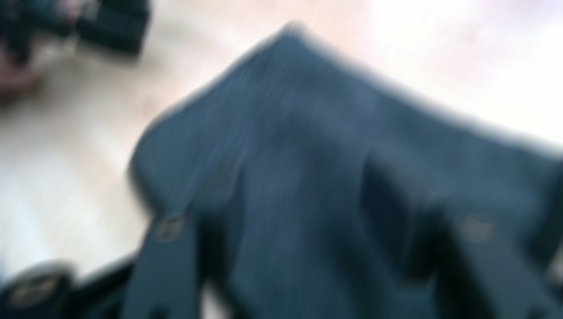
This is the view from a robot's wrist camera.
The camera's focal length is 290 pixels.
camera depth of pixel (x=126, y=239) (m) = 0.165
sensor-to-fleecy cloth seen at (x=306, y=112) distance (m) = 0.192
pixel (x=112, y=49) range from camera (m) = 0.205
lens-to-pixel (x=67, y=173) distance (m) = 0.198
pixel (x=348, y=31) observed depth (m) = 0.254
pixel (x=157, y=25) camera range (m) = 0.294
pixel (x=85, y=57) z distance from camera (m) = 0.277
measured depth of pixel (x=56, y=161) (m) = 0.206
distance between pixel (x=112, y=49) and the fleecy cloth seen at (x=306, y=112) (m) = 0.146
